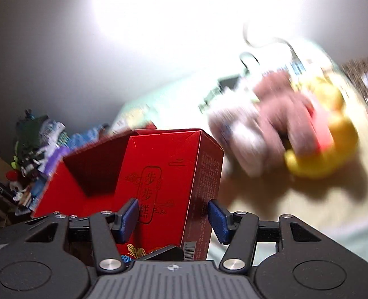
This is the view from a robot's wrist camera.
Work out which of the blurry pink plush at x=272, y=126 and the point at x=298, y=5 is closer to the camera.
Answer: Going with the blurry pink plush at x=272, y=126.
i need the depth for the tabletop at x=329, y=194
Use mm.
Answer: I'd estimate 252 millimetres.
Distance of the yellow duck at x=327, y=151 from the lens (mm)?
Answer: Depth: 229 millimetres.
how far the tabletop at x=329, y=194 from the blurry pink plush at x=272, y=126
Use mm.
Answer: The distance is about 137 millimetres.
